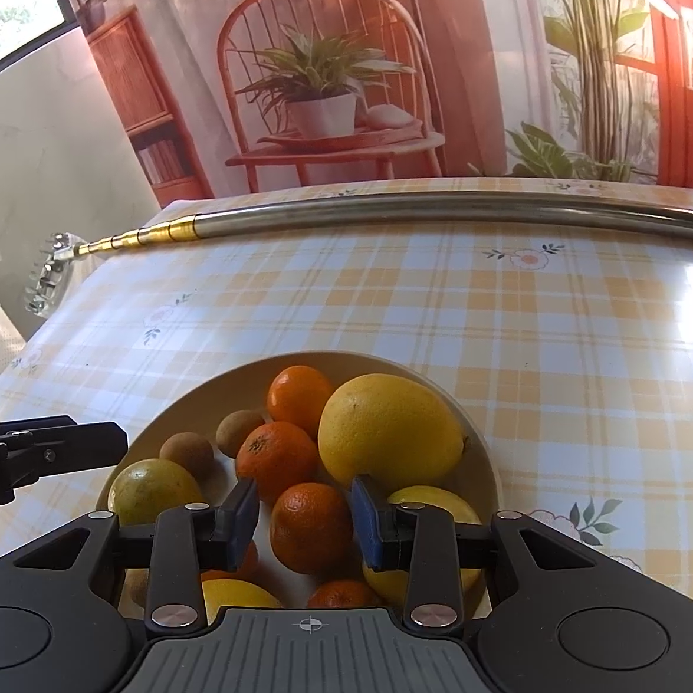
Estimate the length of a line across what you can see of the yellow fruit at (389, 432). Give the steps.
Real size ≈ 6.1 cm
Edges: (319, 426), (463, 440)
Apparent size = sqrt((463 - 319)^2 + (440 - 426)^2) = 145 px
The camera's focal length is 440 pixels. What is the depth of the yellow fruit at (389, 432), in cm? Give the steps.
Distance from the camera = focal length * real size / apparent size = 440 * 6.1 / 145 = 18.5 cm
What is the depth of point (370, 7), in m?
0.526
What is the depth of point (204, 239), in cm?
48.4
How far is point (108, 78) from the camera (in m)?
0.784
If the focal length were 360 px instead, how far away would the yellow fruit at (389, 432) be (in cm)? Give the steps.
Distance from the camera = focal length * real size / apparent size = 360 * 6.1 / 145 = 15.1 cm
